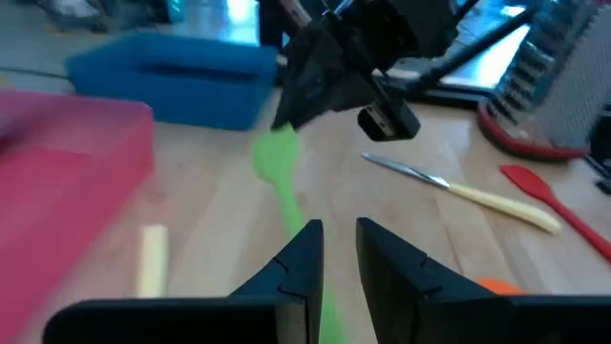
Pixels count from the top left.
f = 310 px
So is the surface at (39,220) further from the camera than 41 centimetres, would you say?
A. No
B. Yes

A. No

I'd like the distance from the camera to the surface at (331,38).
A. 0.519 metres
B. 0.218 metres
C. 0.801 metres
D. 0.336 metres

B. 0.218 metres

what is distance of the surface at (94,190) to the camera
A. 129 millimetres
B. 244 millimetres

B. 244 millimetres

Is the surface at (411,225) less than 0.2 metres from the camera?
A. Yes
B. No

B. No

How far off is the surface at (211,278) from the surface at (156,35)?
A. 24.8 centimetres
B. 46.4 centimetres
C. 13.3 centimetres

B. 46.4 centimetres

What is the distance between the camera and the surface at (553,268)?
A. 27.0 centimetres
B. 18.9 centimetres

A. 27.0 centimetres

